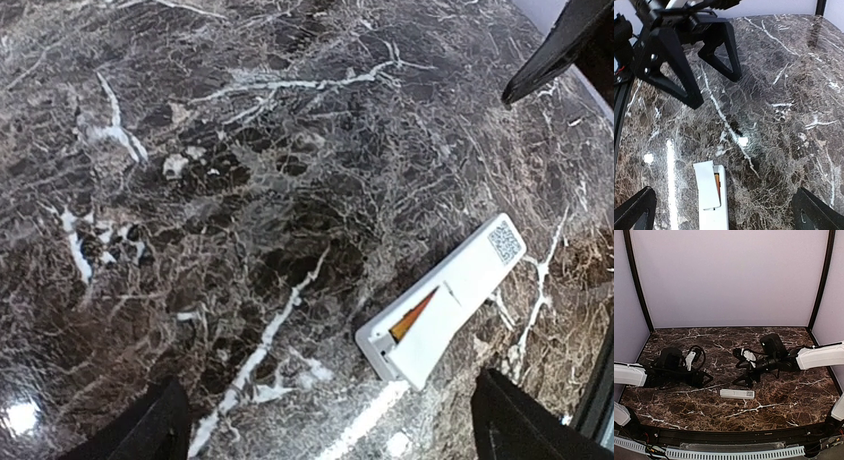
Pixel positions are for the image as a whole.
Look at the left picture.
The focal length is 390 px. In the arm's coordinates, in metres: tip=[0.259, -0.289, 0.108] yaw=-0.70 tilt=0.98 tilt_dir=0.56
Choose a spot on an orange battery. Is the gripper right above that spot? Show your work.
Orange battery: at (412, 315)
Spot straight below the gripper: (251, 389)
Offset right in the image ≈ 0.081 m
Offset up in the image ≈ 0.038 m
Image right, in the arm's axes = (cos(yaw), sin(yaw)) = (cos(-0.70), sin(-0.70)) = (0.765, -0.644)
Image up, in the arm's axes = (-sin(yaw), cos(yaw)) = (0.644, 0.765)
Move = offset right * image right + offset up * image up = 0.081 * (0.765, -0.644) + 0.038 * (0.644, 0.765) = (0.086, -0.023) m
New position = tip + move = (0.259, -0.289) + (0.086, -0.023) = (0.345, -0.312) m
Distance to move = sqrt(0.086^2 + (-0.023)^2) = 0.089 m
Lined up (within 0.02 m)? 0.089 >= 0.02, so no
